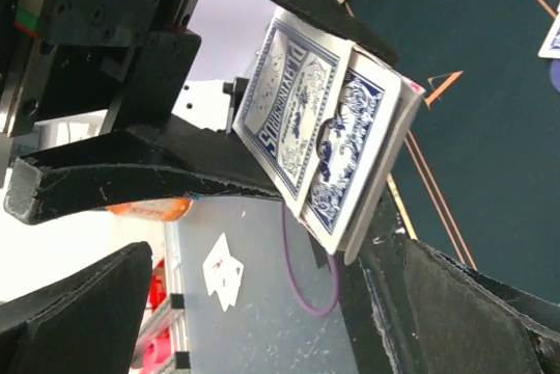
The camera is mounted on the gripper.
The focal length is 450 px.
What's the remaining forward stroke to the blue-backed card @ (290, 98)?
68 mm

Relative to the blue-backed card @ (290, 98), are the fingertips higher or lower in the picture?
lower

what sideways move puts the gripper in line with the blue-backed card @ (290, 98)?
right 7 mm

